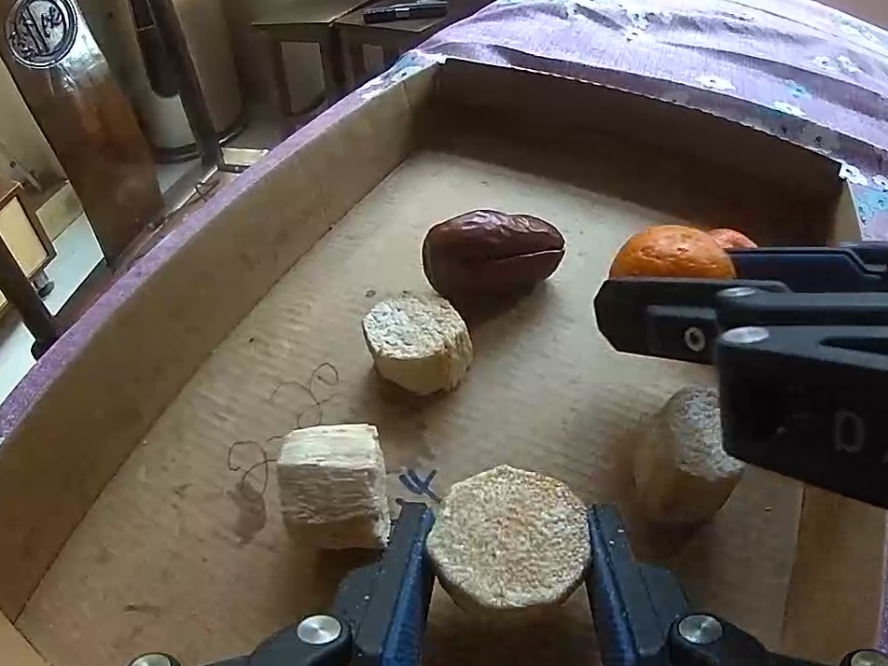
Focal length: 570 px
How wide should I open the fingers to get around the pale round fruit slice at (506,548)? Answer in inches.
Around 1.2 in, I'd say.
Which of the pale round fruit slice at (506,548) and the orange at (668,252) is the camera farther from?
Looks like the orange.
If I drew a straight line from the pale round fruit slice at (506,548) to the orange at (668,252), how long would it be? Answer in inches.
Best guess: 3.5 in.
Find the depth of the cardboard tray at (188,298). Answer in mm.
Approximately 160 mm.
